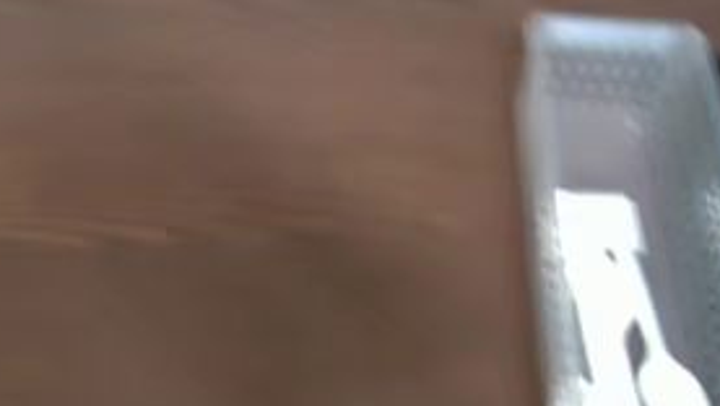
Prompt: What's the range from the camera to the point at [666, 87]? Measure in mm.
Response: 625 millimeters.

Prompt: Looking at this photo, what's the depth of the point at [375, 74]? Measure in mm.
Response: 678 millimeters.

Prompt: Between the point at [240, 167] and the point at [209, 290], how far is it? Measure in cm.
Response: 10.0 centimeters.

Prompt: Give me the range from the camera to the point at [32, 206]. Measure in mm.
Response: 590 millimeters.

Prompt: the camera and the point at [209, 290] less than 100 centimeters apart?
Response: Yep.

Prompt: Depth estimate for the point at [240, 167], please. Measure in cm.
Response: 62.1 centimeters.

